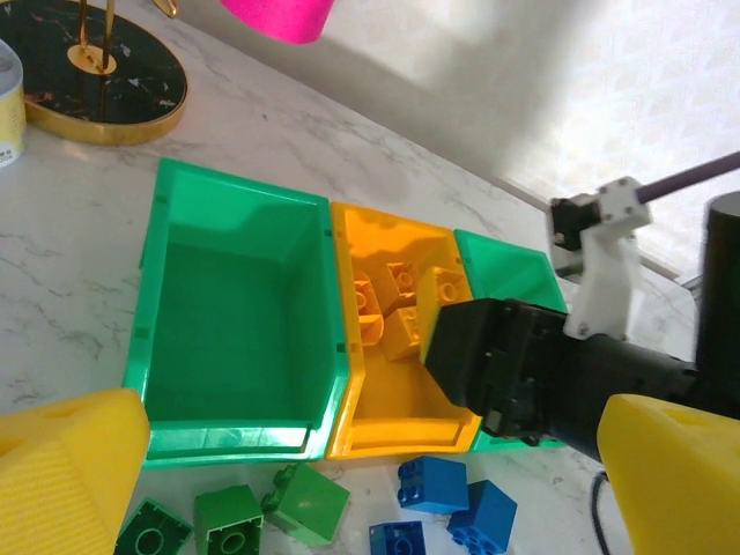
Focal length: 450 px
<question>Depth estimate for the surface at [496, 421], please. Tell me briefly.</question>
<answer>The depth is 21.2 cm.</answer>
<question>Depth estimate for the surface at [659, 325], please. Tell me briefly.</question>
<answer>The depth is 67.6 cm.</answer>
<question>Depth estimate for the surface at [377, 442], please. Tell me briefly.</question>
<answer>The depth is 30.7 cm.</answer>
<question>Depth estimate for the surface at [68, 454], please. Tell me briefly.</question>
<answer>The depth is 7.3 cm.</answer>
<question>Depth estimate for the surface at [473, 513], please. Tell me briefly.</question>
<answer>The depth is 32.4 cm.</answer>
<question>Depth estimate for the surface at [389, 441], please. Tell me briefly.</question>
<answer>The depth is 31.1 cm.</answer>
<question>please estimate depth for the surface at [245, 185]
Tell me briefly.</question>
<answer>31.2 cm.</answer>
